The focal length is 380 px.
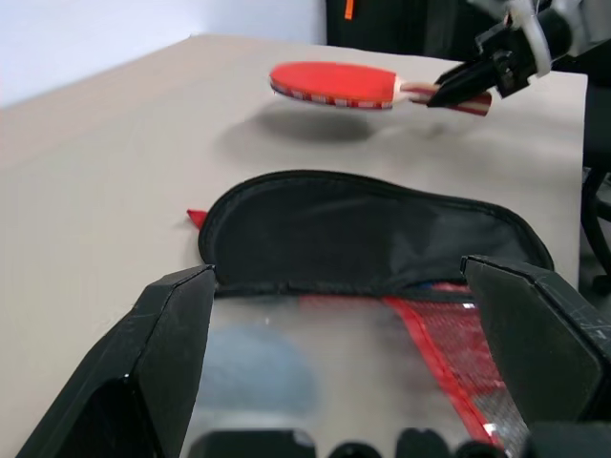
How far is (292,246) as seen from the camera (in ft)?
0.941

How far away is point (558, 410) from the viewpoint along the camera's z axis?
0.221ft

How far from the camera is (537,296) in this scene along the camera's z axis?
0.073m

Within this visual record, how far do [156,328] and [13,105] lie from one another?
0.618m

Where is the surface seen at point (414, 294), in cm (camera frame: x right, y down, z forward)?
(6.7, 3.8, 23.0)

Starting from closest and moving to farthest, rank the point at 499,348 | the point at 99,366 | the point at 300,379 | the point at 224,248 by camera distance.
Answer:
the point at 99,366 < the point at 499,348 < the point at 300,379 < the point at 224,248

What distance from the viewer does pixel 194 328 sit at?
8.6 centimetres

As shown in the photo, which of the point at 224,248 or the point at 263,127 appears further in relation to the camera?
the point at 263,127

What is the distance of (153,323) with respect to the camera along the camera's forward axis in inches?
2.66

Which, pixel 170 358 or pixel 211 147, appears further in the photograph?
pixel 211 147

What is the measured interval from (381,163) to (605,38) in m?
0.225

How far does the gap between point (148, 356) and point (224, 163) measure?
13.54 inches

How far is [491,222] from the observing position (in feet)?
0.992

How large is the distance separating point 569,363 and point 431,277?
199 mm

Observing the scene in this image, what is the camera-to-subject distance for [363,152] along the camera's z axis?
405mm

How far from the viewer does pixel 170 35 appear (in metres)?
0.776

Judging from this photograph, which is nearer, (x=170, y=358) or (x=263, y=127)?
(x=170, y=358)

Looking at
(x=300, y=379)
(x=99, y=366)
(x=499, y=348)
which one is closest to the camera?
(x=99, y=366)

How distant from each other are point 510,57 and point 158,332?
15.68 inches

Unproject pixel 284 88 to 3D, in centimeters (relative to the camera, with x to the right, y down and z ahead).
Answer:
(-2.1, -15.4, 40.0)

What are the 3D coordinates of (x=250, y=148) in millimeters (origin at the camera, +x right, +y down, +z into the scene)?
(-60, -92, 414)

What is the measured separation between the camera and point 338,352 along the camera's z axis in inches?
8.86

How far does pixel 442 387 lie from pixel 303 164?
9.96 inches
